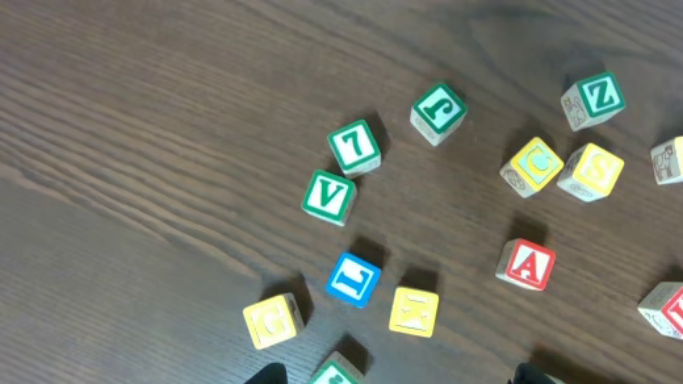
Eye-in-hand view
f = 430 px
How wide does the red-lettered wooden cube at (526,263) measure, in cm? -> 3.4 cm.
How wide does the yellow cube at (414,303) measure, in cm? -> 3.0 cm.
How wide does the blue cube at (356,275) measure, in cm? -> 3.0 cm.
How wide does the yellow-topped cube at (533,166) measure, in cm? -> 3.8 cm.
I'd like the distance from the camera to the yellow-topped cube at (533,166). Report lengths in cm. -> 30.5 cm.
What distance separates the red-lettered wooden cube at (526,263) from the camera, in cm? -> 30.0 cm.
